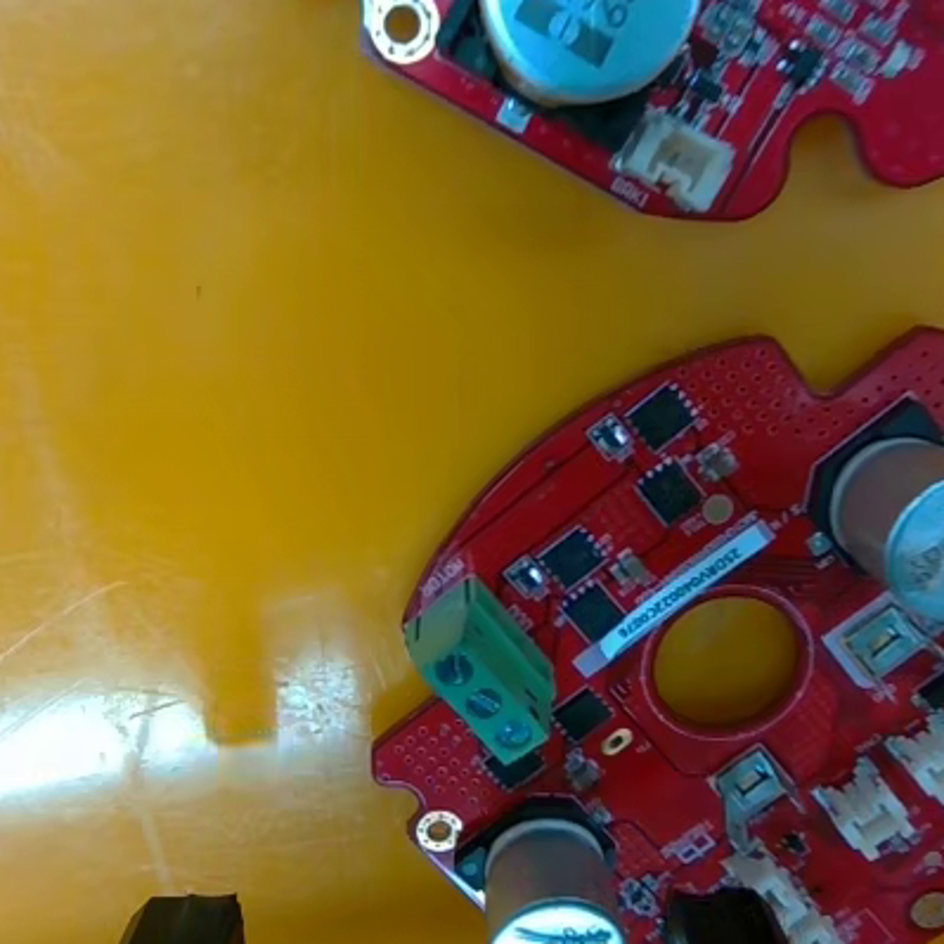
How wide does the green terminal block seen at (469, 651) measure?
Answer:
about 0.8 inches
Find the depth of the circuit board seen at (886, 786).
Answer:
about 4.6 inches
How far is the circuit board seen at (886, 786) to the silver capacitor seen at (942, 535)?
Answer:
about 1.6 inches
